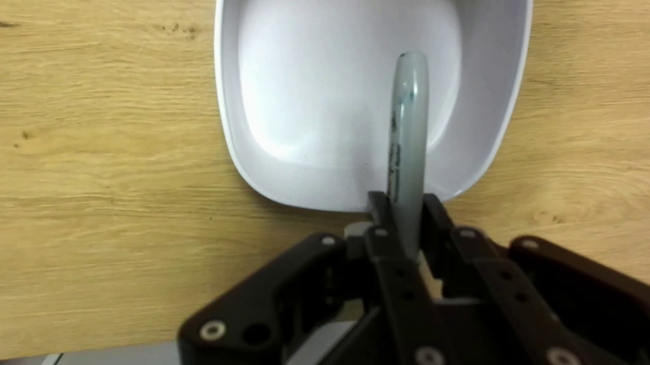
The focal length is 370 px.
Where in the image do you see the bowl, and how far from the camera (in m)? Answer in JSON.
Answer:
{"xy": [325, 188], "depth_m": 0.281}

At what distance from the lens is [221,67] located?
19.9cm

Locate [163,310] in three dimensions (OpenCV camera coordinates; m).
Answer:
(-0.144, 0.111, 0.326)

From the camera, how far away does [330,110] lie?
0.921 feet

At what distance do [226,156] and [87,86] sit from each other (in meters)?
0.102

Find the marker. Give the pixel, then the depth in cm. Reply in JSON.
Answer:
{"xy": [409, 121], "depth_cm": 14.8}

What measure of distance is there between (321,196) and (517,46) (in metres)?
0.156

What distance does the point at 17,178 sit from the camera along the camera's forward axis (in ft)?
0.882

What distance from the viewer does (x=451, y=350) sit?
0.232 feet

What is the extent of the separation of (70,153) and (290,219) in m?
0.168

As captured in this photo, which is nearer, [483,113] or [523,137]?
[483,113]

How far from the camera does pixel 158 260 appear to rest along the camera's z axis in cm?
30.8

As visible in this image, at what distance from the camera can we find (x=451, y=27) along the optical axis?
10.60 inches

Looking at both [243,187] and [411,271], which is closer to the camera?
[411,271]

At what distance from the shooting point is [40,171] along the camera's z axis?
0.884ft

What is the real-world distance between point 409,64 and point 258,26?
5.66 inches

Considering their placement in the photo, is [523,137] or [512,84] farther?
[523,137]

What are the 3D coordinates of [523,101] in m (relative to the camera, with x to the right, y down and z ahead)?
(0.158, -0.066, 0.301)

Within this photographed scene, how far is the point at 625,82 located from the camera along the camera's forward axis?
0.307 meters
